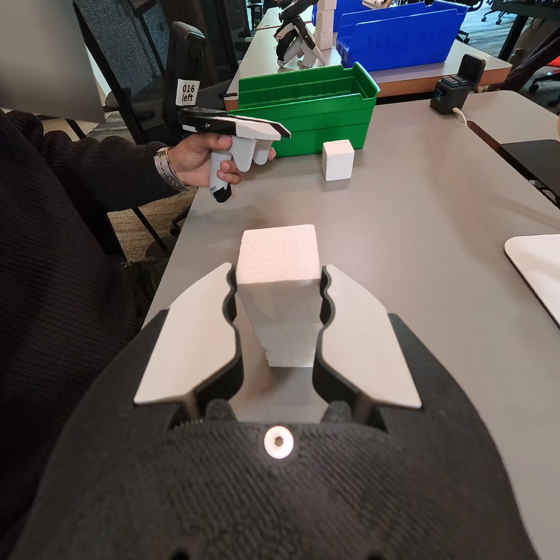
Which object, the top cube at (278, 254) or the green bin at (306, 106), has more distance to the camera? the green bin
The spot at (473, 97) — depth? 59.9 cm
What's the 3D distance the spot at (473, 97) to the top cube at (278, 254)? 80.9 cm
Please verify whether the lens is less than 80 cm from the spot at (186, 212). no
What depth would a depth sensor at the camera report for the spot at (136, 171)? 37.0 cm
Based on this photo, what's the distance between the spot at (186, 212) and the green bin at (306, 106)? 122.8 cm
The spot at (509, 441) is how far from the camera? 19.3 cm
Give me the range from the camera to the spot at (380, 345). 7.9 cm
